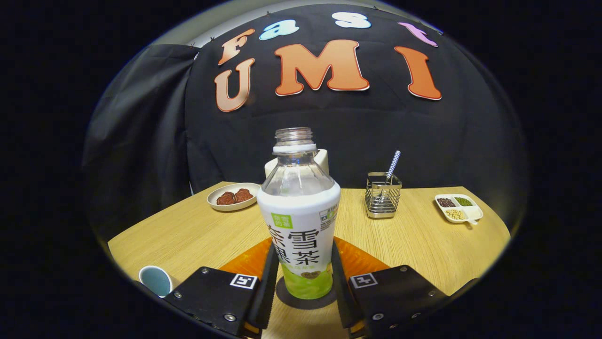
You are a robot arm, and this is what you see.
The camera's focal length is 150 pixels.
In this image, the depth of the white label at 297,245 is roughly 3.6 in.
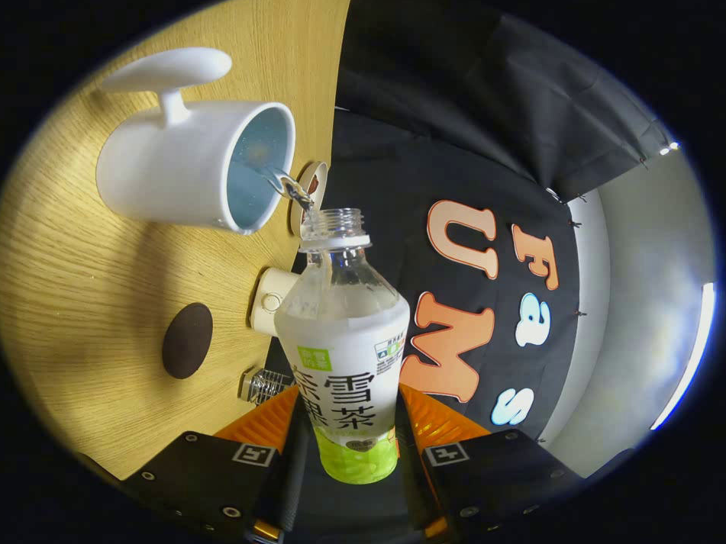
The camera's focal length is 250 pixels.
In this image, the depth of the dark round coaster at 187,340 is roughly 8.2 in.
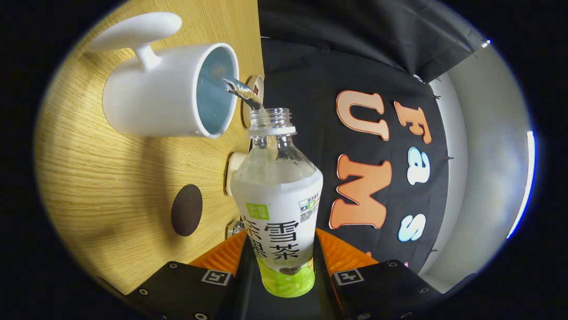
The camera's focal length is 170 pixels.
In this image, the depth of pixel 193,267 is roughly 2.6 in.
